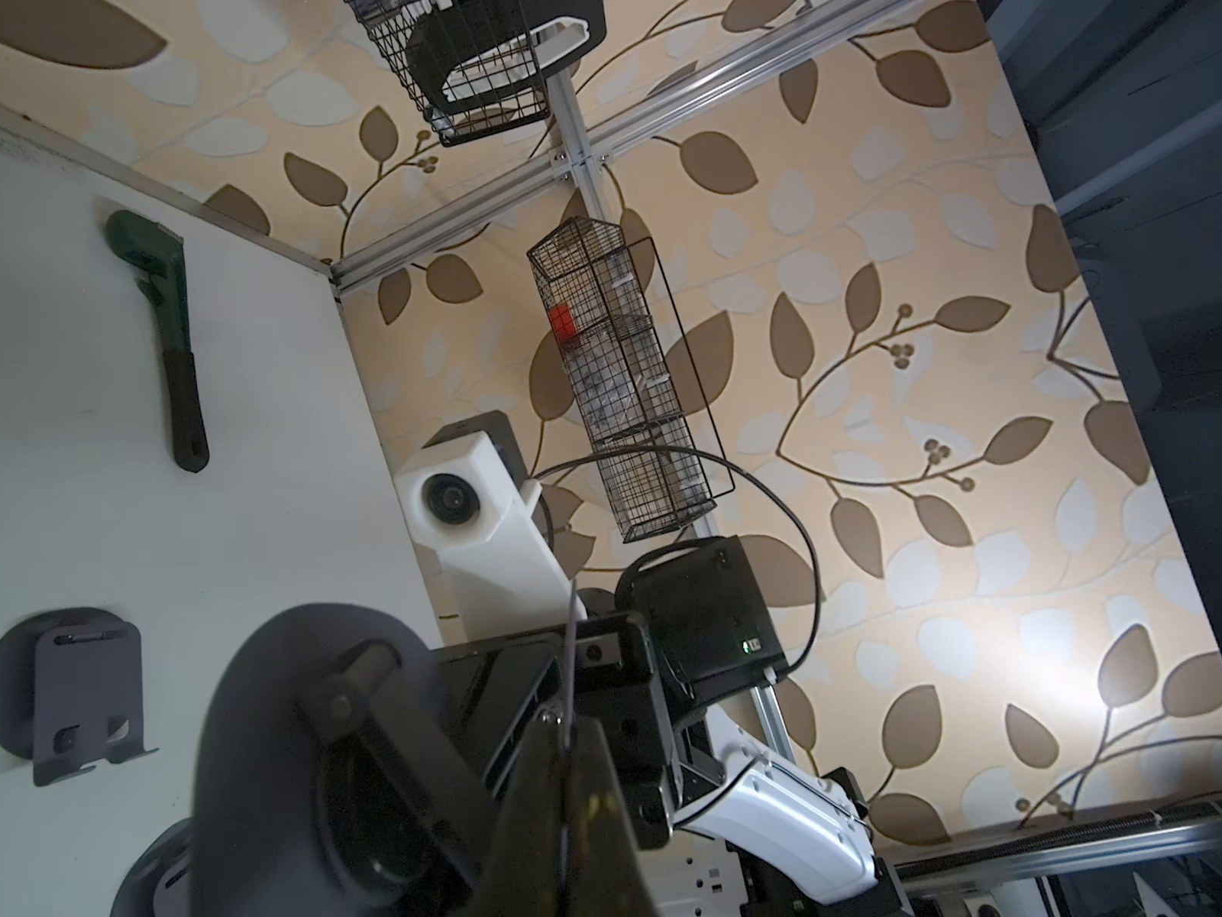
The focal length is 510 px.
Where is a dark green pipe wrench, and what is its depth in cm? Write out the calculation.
Position in the image: (140, 240)
Edges: (136, 214), (209, 448)
Size in the image = sqrt((209 - 136)^2 + (448 - 214)^2) = 245 px
Real size: about 20.7 cm
Depth = focal length * real size / size in the image = 510 * 20.7 / 245 = 43.1 cm
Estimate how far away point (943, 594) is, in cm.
67.7
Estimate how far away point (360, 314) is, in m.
0.849
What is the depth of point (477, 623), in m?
0.209
